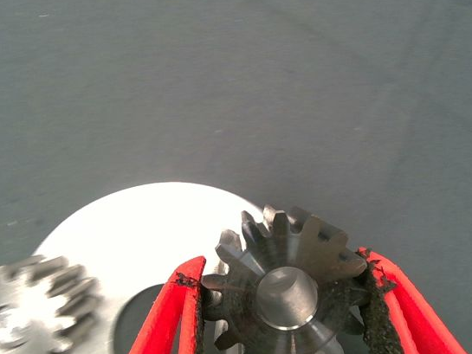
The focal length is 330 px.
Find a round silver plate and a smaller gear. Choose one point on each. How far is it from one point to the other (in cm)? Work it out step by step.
Round silver plate: pixel (145, 226), depth ≈ 15.0 cm
Smaller gear: pixel (287, 299), depth ≈ 8.0 cm
Offset across the image ≈ 5.8 cm
Depth offset = 15.0 − 8.0 = 7.0 cm
Straight-line distance = √(offset across the image² + depth offset²) = √(5.8² + 7.0²) = 9.1 cm
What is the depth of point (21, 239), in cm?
14.1
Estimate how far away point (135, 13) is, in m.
0.156
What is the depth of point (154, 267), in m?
0.148
